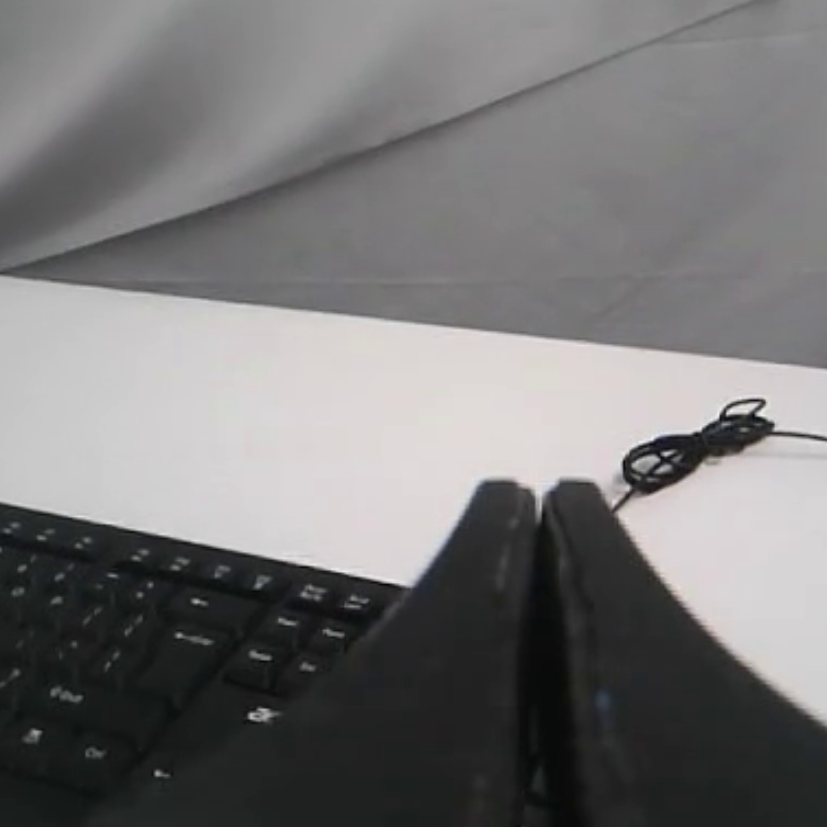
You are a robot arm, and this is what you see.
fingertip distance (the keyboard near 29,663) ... 13.3 inches.
